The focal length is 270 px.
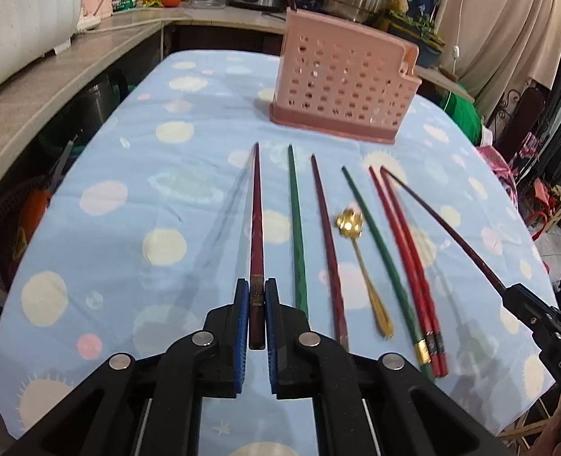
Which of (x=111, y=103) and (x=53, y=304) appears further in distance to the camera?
(x=111, y=103)

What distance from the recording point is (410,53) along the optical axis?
0.967ft

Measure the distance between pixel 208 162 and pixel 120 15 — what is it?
0.654 meters

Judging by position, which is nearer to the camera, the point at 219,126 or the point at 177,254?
the point at 177,254

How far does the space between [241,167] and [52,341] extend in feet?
0.762

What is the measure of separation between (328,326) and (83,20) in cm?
71.1

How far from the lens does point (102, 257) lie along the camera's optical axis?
176mm

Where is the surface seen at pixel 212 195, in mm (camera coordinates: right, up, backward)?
(-61, 29, -236)

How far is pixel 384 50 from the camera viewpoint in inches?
9.65

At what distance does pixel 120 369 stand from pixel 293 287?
6.04 inches

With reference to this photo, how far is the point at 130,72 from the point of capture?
60.8cm

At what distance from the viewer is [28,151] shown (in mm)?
422

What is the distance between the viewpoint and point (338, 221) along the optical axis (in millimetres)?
241

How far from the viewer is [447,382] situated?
16.9 centimetres

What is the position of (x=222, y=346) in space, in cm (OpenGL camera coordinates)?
(-1.6, -3.5, -7.3)

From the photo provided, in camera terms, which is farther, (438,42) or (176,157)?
(438,42)

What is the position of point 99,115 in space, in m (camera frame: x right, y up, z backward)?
(-0.414, 0.259, -0.486)

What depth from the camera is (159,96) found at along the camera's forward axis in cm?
32.6

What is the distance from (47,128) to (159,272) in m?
0.580

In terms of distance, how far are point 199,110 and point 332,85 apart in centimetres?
17.1

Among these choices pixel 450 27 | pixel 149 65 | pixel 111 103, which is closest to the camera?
pixel 111 103

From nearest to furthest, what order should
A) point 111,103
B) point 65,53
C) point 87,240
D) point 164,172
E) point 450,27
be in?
point 87,240, point 164,172, point 65,53, point 111,103, point 450,27

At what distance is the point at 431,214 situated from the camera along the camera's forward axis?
0.939ft
